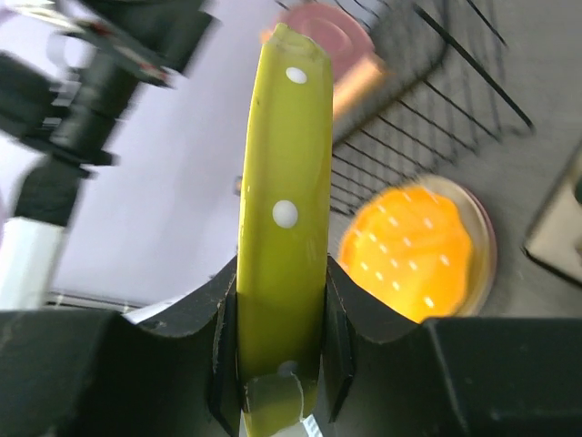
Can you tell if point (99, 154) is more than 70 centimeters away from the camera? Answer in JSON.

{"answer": false}

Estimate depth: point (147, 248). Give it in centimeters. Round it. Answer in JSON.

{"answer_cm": 79}

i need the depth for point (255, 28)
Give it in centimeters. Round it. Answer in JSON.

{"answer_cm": 69}

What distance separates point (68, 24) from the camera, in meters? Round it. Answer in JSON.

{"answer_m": 0.33}

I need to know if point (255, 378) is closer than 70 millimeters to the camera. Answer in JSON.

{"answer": false}

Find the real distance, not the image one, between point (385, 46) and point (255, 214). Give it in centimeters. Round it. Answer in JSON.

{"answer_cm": 61}

